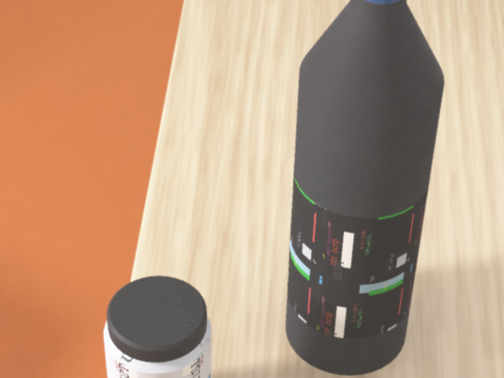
Q1. How much distance lies between the jar located at (157, 331) and pixel (376, 260), point to point?
a. 7.2 centimeters b. 14.9 centimeters c. 30.9 centimeters
A1. b

Q2. Checking: how far is the jar located at (157, 331) from my camera right now?
a. 53.7 centimeters b. 78.5 centimeters
A2. b

Q3. please estimate depth for pixel (257, 314)
a. 62.2 centimeters b. 94.3 centimeters
A3. b

Q4. Work out how far pixel (376, 260) is from the camera's viewpoint.
a. 193.2 centimeters b. 126.2 centimeters c. 53.8 centimeters d. 82.4 centimeters
A4. d

Q5. Which is farther from the spot the photo was taken from, pixel (439, 309) or pixel (141, 293)?
a. pixel (439, 309) b. pixel (141, 293)
A5. a

Q6. What's the z-distance of pixel (352, 164) from the camera?
a. 120.7 centimeters b. 76.8 centimeters c. 48.9 centimeters
A6. b

